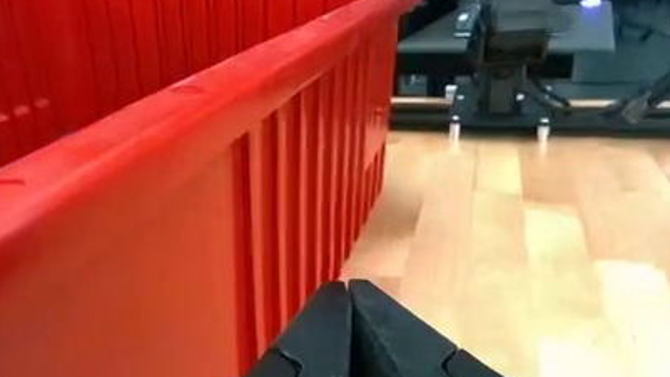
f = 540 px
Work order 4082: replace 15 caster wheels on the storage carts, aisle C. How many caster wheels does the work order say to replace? 15 caster wheels
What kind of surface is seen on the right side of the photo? It is a light surface with a wood-plank look.
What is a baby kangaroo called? A joey
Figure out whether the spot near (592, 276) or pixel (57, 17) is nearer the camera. the spot near (592, 276)
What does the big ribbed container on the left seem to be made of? It seems to be made of plastic.
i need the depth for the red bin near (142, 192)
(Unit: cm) about 10.7cm
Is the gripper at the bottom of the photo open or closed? It looks closed.
